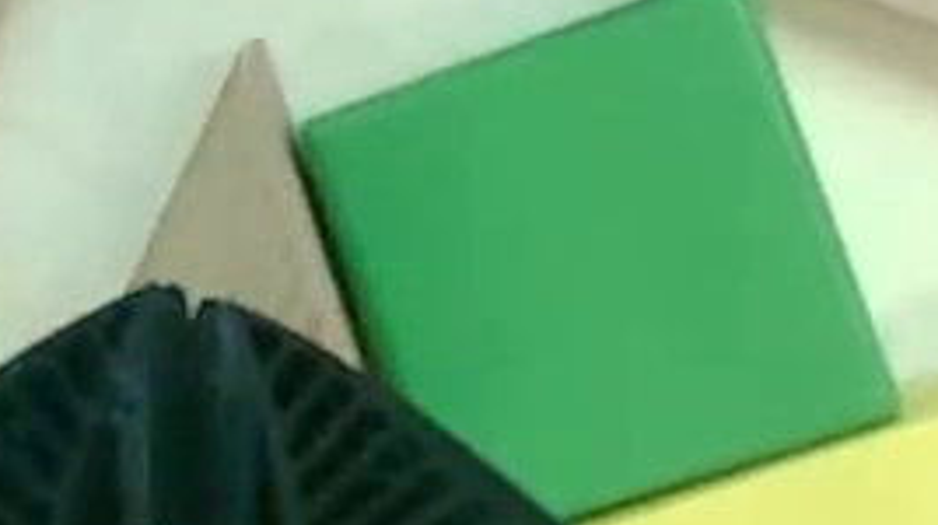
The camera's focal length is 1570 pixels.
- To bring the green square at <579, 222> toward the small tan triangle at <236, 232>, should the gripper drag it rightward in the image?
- no
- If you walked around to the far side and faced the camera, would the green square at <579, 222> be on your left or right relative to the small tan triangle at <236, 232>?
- left
